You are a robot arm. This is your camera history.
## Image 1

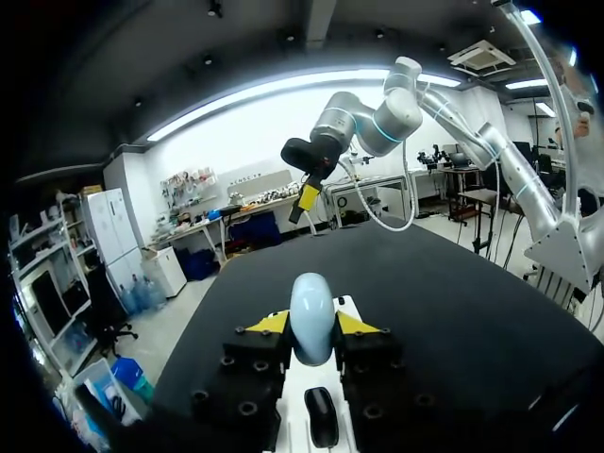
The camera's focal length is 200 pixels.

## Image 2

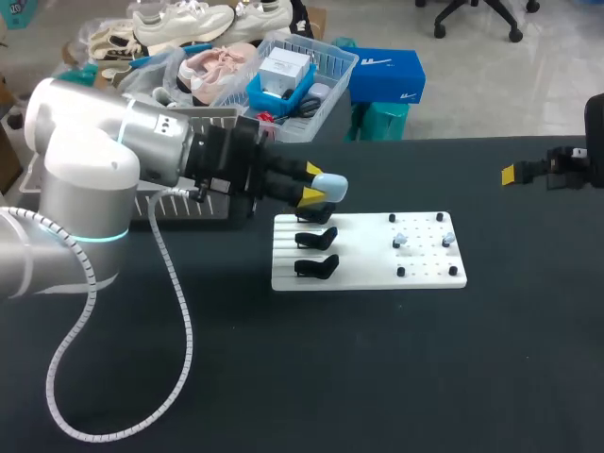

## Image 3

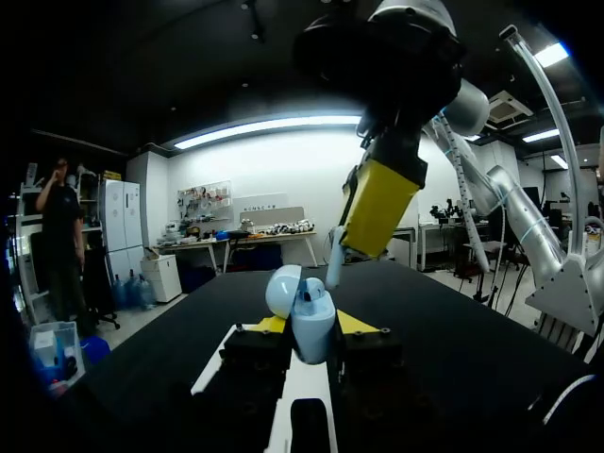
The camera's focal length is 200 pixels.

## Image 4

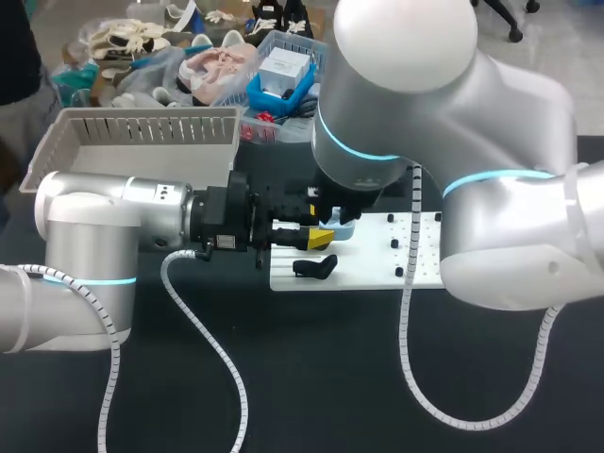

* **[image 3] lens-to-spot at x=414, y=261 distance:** 2.54 m
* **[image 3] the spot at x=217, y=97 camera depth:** 2.35 m
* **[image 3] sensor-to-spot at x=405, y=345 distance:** 0.23 m
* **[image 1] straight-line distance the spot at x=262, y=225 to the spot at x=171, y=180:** 2.00 m
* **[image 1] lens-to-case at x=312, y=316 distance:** 0.09 m
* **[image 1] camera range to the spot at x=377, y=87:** 2.69 m
